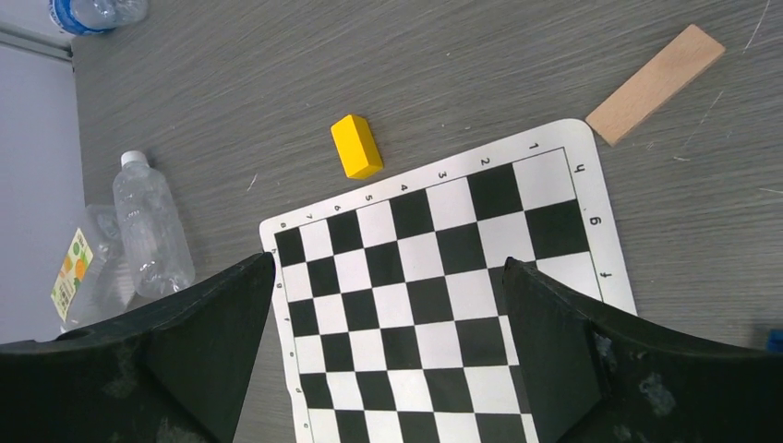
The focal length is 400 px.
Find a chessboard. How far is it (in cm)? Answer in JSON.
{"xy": [401, 360], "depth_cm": 35.0}
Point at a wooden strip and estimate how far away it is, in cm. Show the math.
Pixel: (694, 51)
Endpoints: (641, 68), (668, 99)
Size in the image = sqrt((668 - 641)^2 + (99 - 68)^2) = 41 px
Actual size ≈ 2.5 cm
Depth = focal length * actual size / size in the image = 400 * 2.5 / 41 = 24.4 cm
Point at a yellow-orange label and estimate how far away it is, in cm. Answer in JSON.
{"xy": [77, 260], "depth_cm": 50.2}
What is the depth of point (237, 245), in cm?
46.4
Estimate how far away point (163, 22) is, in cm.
53.8
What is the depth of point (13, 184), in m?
0.651
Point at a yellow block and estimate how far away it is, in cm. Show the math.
Pixel: (360, 157)
Endpoints: (338, 153), (373, 140)
Size in the image = sqrt((373 - 338)^2 + (153 - 140)^2) = 37 px
Actual size ≈ 3.2 cm
Depth = focal length * actual size / size in the image = 400 * 3.2 / 37 = 34.6 cm
